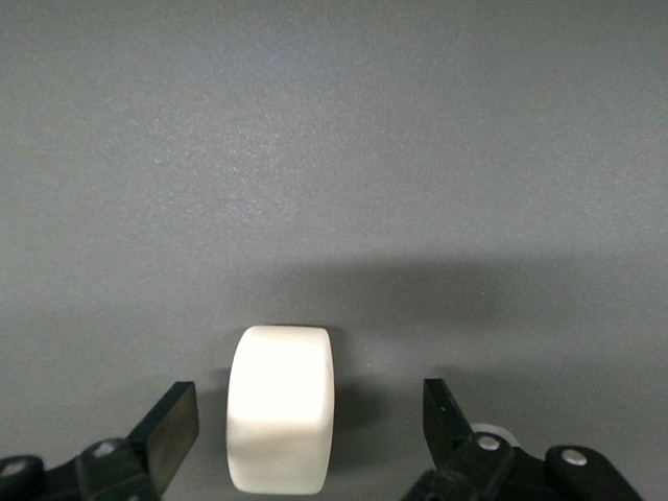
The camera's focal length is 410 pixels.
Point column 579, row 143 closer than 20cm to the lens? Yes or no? Yes.
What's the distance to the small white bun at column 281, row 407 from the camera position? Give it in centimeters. 13.7cm.
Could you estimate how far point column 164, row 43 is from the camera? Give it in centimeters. 16.3cm.
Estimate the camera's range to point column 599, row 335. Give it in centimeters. 16.6cm.
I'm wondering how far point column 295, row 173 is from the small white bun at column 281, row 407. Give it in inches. 3.5in.
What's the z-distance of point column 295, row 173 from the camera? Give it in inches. 6.5in.
